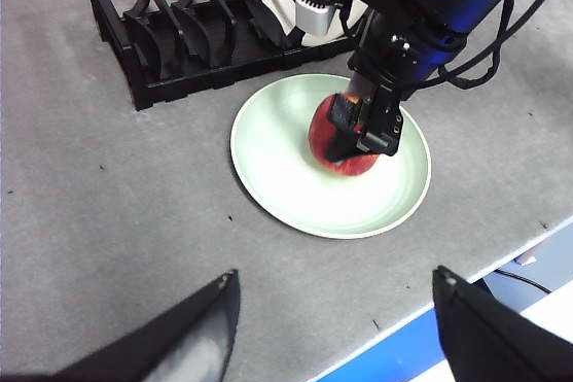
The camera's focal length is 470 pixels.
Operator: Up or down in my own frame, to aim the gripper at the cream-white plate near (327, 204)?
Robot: down
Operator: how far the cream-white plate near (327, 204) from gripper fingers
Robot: 0.314 m
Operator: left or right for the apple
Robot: left
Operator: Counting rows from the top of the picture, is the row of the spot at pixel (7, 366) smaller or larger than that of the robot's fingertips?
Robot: larger
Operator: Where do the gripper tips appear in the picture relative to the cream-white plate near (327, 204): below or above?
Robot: below
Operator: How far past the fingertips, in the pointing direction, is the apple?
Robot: 0.302 m
